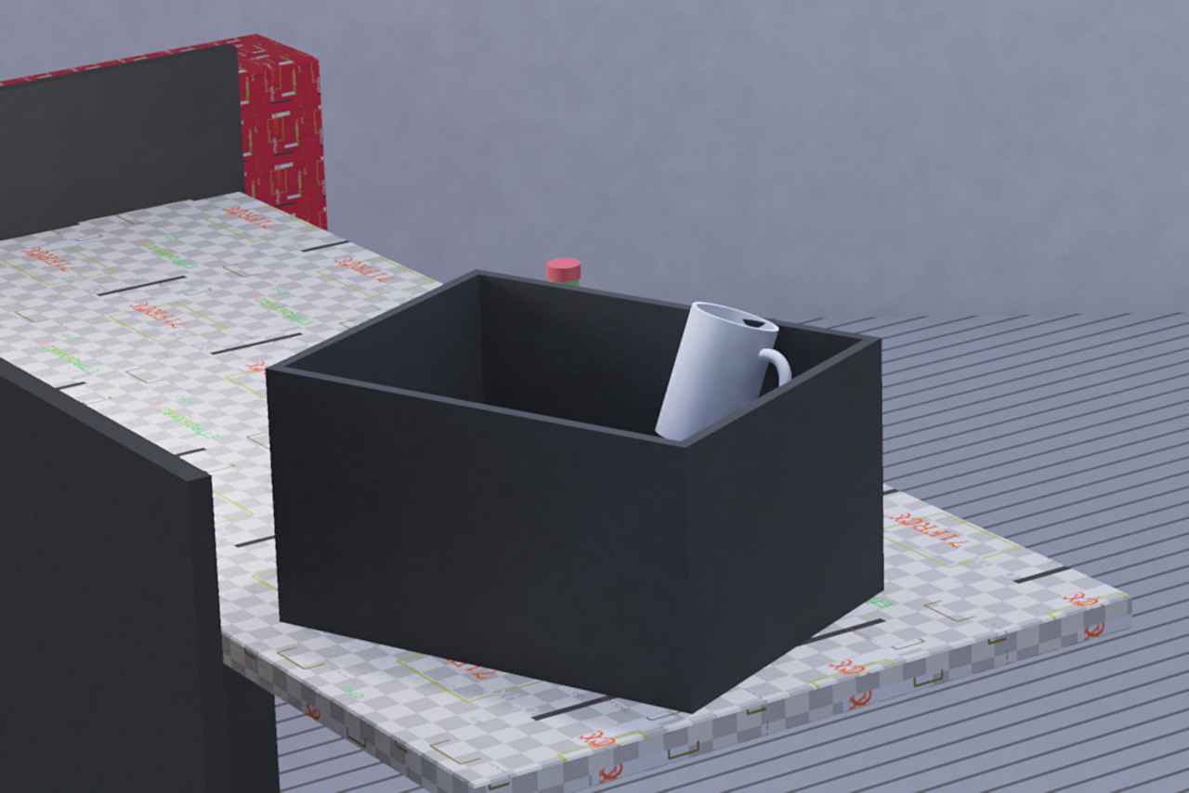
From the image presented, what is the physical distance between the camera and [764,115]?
23.655 ft

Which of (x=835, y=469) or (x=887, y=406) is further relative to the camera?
(x=887, y=406)

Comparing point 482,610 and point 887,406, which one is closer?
point 482,610

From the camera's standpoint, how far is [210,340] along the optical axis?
447.9cm

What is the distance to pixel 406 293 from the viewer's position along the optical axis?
460.1 cm

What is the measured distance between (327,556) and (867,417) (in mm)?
452

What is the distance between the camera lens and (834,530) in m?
3.71

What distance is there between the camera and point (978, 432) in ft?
22.24

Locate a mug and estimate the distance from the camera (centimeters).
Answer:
(717,369), 372.2 centimeters

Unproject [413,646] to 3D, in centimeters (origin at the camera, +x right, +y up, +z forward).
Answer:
(-14.6, -20.2, 369.9)

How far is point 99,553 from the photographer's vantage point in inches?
132.72

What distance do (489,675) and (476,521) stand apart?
0.13m

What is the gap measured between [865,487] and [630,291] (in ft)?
11.76

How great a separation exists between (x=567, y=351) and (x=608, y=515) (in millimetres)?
370

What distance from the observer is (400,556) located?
3.68 metres

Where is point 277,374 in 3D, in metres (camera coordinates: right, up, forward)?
(-0.255, 0.018, 3.695)

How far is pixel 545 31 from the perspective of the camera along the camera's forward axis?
718.1cm

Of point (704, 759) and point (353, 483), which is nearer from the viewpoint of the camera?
point (353, 483)
